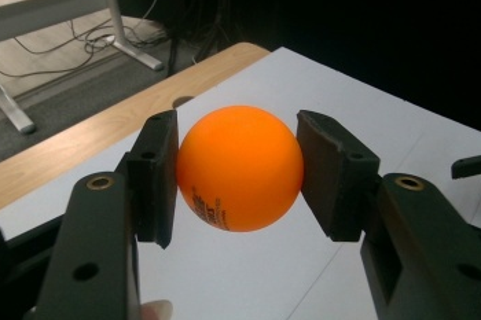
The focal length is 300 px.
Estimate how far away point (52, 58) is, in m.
1.876
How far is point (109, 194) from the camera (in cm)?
7.2
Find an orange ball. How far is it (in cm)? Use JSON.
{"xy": [239, 162], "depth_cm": 9.7}
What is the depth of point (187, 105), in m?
0.476
